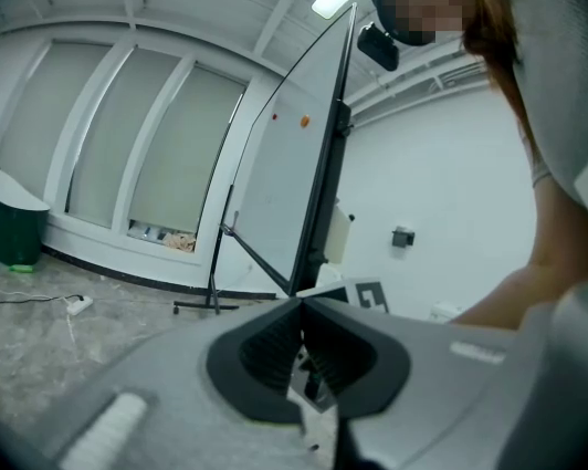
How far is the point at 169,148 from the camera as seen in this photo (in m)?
1.278

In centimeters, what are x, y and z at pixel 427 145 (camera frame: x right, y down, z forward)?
(120.8, -78.3, 112.7)

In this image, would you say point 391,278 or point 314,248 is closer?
point 314,248

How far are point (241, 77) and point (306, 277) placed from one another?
237.7 cm

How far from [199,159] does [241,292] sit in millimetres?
1433

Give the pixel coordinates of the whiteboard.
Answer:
(287,158)

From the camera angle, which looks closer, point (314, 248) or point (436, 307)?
point (314, 248)

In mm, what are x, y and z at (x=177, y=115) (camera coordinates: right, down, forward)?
(-1209, -1192, 1246)

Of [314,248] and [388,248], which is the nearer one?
[314,248]

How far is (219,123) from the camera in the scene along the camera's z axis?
146.1cm

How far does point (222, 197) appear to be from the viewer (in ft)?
5.064

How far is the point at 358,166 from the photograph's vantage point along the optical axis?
6.069ft

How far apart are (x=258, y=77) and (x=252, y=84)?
0.135 metres

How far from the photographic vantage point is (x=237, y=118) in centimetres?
149.4

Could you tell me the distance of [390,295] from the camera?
1293mm

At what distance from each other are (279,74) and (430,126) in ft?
6.175

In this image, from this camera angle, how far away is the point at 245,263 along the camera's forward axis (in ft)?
5.557

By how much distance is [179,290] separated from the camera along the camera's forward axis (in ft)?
4.590
